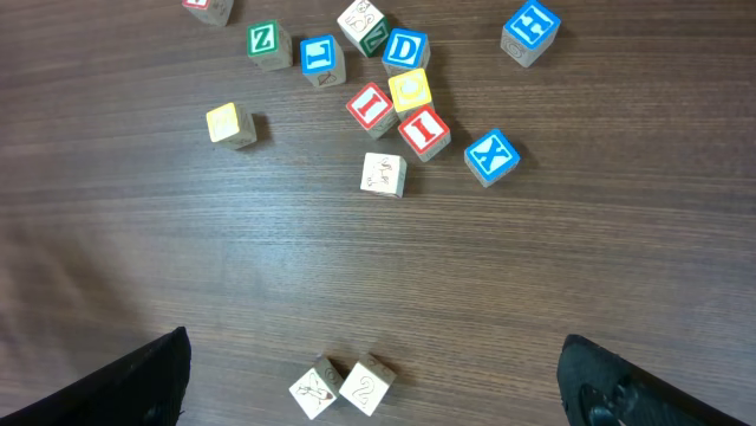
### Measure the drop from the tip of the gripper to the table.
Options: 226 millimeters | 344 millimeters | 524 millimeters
226 millimeters

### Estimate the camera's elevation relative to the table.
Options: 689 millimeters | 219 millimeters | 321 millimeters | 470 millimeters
321 millimeters

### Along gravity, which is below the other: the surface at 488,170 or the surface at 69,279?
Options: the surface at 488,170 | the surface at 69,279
the surface at 69,279

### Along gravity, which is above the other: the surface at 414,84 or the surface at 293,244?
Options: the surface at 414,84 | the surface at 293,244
the surface at 414,84

